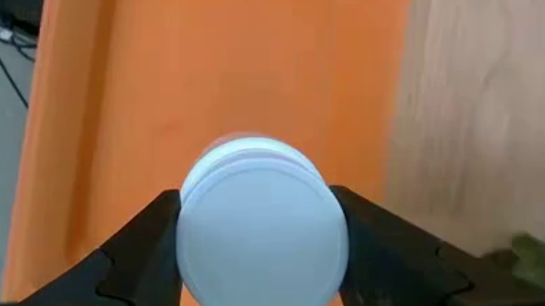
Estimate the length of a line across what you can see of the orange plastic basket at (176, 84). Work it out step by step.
Actual size ≈ 13.2 cm
Edge pixels: (37, 64), (389, 115)
Apparent size = √((389 − 37)² + (115 − 64)²) = 356 px
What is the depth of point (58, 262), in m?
0.200
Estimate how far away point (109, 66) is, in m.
0.216
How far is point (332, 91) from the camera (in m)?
0.217
